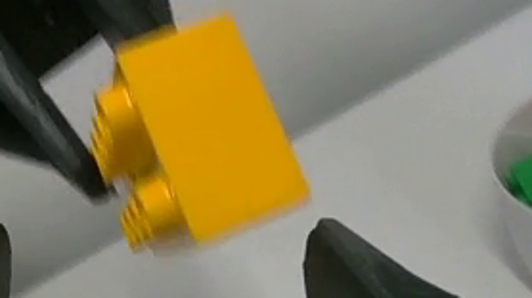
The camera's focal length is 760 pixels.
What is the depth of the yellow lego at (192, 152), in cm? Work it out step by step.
Physical size ~ 3.2 cm
Edge pixels: (144, 36), (226, 234)
Size in pixels = sqrt((226 - 144)**2 + (234 - 36)**2) = 214 px
Depth = focal length * physical size / size in pixels = 760 * 3.2 / 214 = 11.4 cm
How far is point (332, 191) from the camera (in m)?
0.661
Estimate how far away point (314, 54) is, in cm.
82.0
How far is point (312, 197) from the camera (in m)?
0.668
